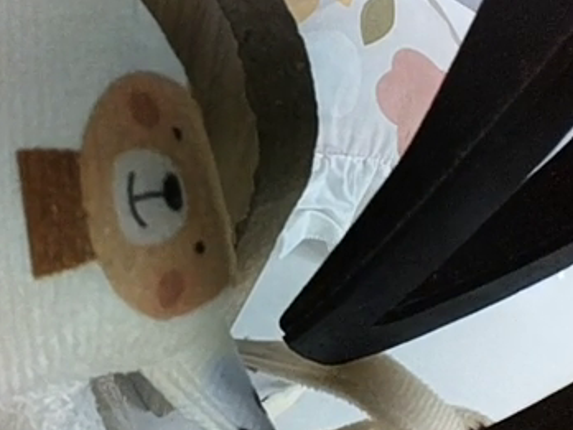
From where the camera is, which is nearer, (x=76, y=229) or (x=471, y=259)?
(x=76, y=229)

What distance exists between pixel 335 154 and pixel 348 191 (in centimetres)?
1.6

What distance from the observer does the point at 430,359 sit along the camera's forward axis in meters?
0.229

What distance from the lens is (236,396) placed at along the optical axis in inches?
2.60

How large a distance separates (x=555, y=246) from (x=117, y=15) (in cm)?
7.4

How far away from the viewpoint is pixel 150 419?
0.179m

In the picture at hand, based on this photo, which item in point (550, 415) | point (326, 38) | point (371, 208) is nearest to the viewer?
point (550, 415)

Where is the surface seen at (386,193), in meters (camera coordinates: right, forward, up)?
(0.013, 0.071, 0.003)

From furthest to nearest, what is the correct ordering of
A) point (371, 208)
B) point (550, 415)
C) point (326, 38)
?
point (326, 38) → point (371, 208) → point (550, 415)

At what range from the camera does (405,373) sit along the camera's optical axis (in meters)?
0.091

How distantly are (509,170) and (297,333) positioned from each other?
3.8 centimetres

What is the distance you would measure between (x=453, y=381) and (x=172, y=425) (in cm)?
11.9

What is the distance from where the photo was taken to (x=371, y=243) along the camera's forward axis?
0.072m

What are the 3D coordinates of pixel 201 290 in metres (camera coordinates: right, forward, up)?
(-0.009, 0.062, -0.008)

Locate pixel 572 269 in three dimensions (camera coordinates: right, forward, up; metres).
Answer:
(0.165, 0.295, -0.033)

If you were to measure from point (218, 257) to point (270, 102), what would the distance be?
0.028m

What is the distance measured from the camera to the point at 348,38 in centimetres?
23.1

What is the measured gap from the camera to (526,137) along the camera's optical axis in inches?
2.40

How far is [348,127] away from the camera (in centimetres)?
22.3

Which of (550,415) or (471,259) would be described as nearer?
(550,415)

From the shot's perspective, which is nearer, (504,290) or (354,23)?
(504,290)

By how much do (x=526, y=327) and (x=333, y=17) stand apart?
173 millimetres

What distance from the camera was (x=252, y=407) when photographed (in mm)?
67
